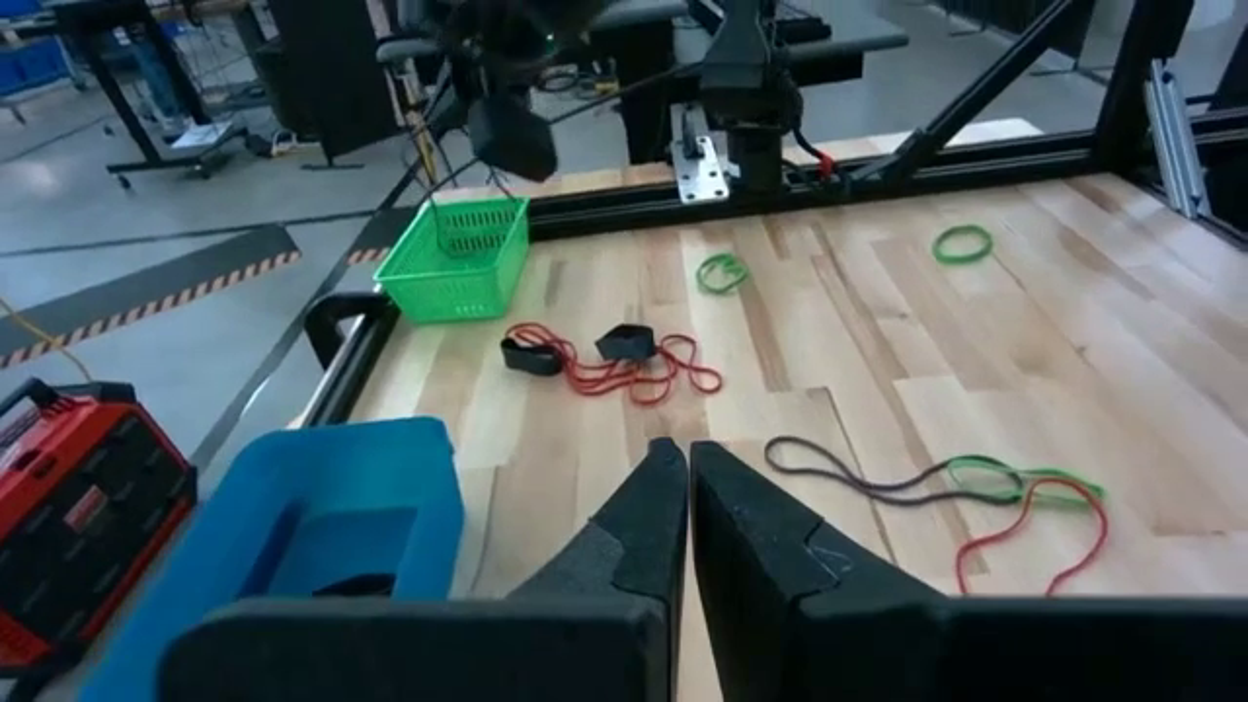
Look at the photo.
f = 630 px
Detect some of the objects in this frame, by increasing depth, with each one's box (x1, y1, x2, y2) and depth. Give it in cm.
1. green cord: [948, 456, 1108, 507]; 35.0 cm
2. black cord: [764, 435, 1026, 507]; 36.7 cm
3. blue plastic bin: [80, 417, 464, 702]; 39.8 cm
4. black velcro strap: [595, 324, 657, 363]; 48.2 cm
5. red cord: [507, 322, 723, 406]; 48.4 cm
6. black velcro strap: [501, 337, 564, 376]; 49.1 cm
7. green cord: [696, 254, 749, 294]; 58.0 cm
8. green plastic basket: [374, 199, 528, 324]; 66.5 cm
9. red black power station: [0, 378, 197, 677]; 133.6 cm
10. blue plastic bin: [16, 39, 68, 88]; 473.4 cm

